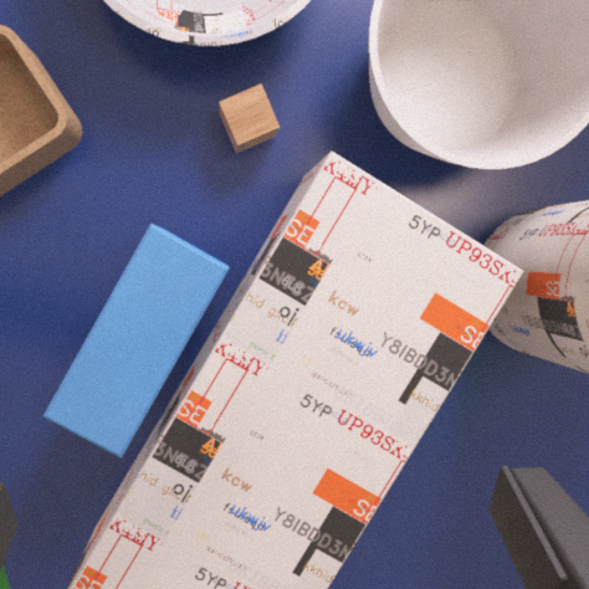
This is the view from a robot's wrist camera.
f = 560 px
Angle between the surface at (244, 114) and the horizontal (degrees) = 0 degrees
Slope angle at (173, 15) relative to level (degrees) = 49 degrees
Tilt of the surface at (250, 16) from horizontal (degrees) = 51 degrees
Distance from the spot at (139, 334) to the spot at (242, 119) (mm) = 107 mm
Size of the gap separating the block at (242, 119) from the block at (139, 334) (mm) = 50 mm
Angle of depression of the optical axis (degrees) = 81 degrees
